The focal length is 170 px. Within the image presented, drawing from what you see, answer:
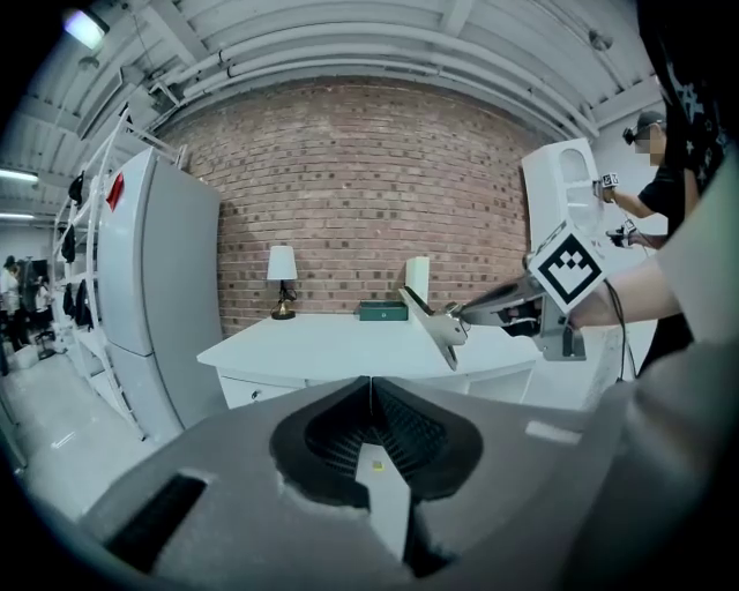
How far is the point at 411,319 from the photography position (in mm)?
836

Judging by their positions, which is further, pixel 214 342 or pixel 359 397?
pixel 214 342

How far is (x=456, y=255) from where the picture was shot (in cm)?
102.3

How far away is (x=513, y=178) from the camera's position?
0.988 metres

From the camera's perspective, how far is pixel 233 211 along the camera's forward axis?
0.889m

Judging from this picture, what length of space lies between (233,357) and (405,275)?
2.935 ft

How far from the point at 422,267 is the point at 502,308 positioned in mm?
593

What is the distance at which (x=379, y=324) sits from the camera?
2.690ft

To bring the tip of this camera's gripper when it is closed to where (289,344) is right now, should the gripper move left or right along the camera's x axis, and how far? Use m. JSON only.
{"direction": "left", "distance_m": 0.298}

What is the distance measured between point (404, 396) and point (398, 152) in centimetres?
127.4

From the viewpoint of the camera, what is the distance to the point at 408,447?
2.73 inches

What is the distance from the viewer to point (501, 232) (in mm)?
1029

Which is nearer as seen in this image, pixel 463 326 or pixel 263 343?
pixel 463 326

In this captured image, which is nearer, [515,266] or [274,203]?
[274,203]

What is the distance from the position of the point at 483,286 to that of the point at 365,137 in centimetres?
124.9

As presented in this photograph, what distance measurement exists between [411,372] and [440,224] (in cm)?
90.3

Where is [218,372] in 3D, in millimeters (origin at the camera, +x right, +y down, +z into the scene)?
(-508, 265, 445)

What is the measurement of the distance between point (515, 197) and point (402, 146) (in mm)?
935

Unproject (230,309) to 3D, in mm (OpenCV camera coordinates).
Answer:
(-919, 109, 962)

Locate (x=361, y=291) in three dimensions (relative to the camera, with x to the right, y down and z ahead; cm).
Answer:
(-5.0, -1.1, 100.5)

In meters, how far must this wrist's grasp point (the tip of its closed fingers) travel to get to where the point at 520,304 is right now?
0.183

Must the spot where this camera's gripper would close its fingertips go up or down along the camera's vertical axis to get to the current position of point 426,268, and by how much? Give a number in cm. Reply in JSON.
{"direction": "up", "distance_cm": 16.6}

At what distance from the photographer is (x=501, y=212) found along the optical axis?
1012 mm

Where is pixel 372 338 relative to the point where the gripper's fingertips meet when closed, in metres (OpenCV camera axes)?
(-0.001, 0.123, 0.552)

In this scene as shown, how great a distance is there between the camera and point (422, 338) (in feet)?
2.172

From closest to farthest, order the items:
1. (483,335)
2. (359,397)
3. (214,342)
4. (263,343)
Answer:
(359,397)
(263,343)
(483,335)
(214,342)

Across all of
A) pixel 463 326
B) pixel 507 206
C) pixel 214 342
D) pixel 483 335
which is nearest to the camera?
pixel 463 326
